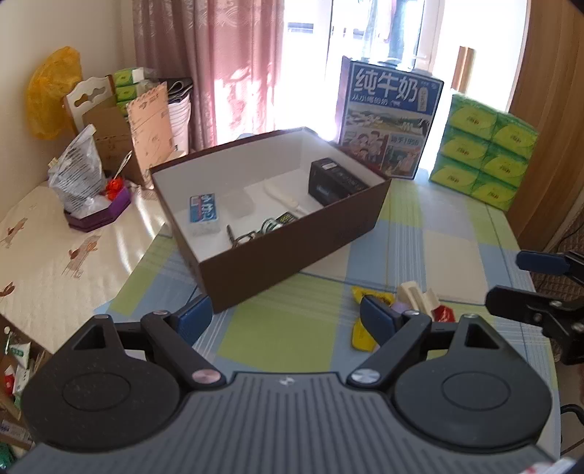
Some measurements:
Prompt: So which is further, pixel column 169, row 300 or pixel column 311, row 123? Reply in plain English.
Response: Comparing pixel column 169, row 300 with pixel column 311, row 123, the object at greater depth is pixel column 311, row 123.

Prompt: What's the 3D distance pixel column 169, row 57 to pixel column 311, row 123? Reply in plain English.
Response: Straight-line distance, pixel column 169, row 57 to pixel column 311, row 123: 107 centimeters.

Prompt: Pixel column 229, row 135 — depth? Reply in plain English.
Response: Pixel column 229, row 135 sits 169 centimeters from the camera.

